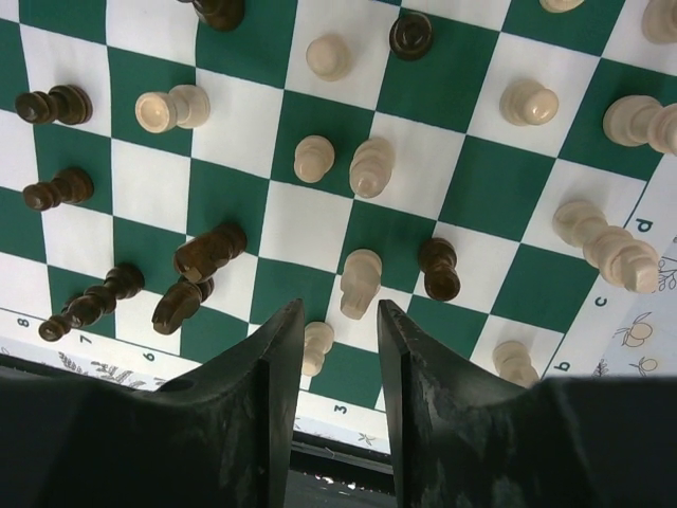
The camera depth at the point at 604,191 is 0.165 metres.
The estimated depth of the point at 35,50 from the camera is 0.170 metres.
Comparing how far the point at 381,290 and the point at 473,174 are from the camera, the farther is the point at 381,290.
From where the picture was taken, the point at 314,97 is about 0.164 metres away.
Along the camera's viewing axis, the point at 510,181 is 0.168 metres out.
The distance from the camera to the point at 477,275 is 0.186 metres.
